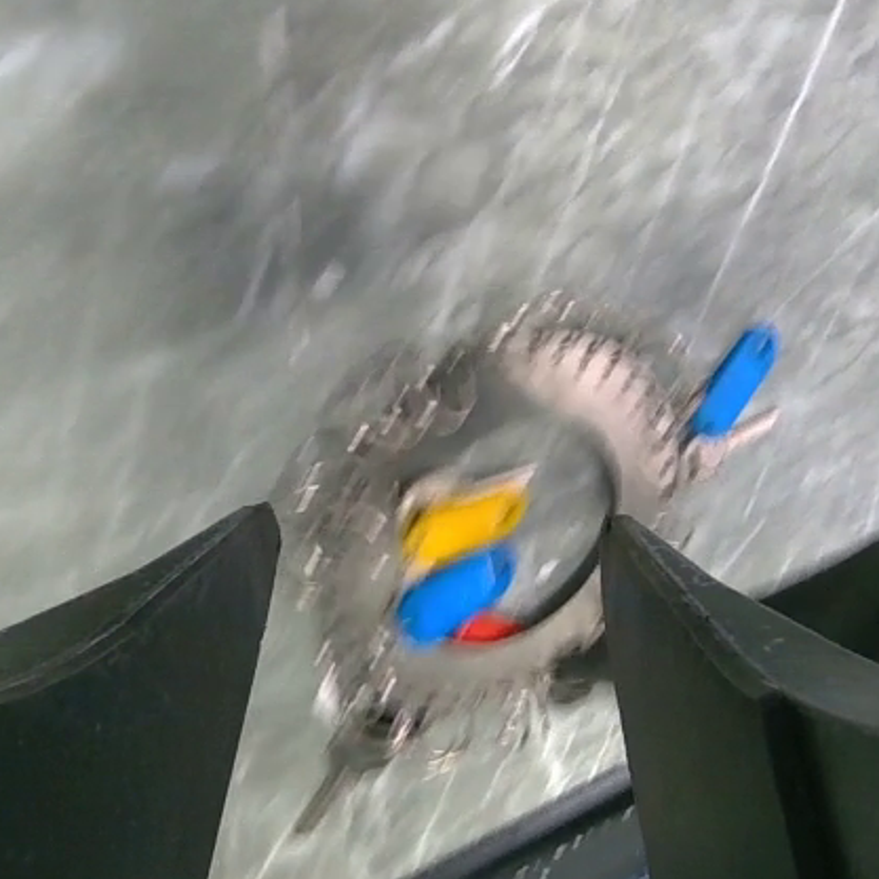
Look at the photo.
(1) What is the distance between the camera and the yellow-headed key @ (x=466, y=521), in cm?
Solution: 26.4 centimetres.
